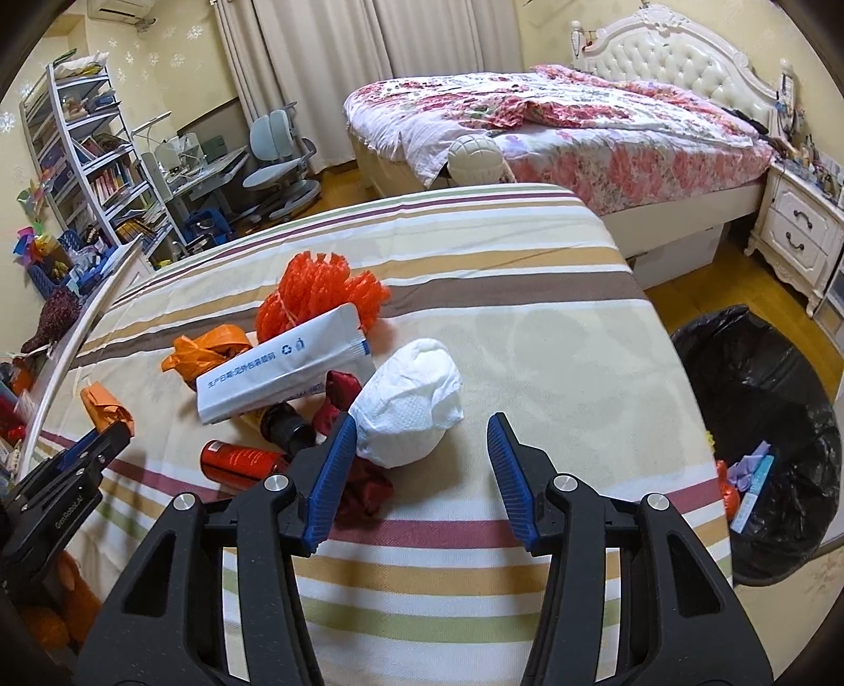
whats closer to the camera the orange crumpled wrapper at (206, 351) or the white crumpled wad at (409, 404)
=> The white crumpled wad
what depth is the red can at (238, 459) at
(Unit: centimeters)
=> 12.7 centimeters
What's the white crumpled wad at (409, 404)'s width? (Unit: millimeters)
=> 35 millimeters
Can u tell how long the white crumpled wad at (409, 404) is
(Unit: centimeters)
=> 5.1 centimeters
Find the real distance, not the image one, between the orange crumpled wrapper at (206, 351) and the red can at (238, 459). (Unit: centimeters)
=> 8.1 centimeters
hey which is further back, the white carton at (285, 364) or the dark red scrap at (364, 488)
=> The white carton
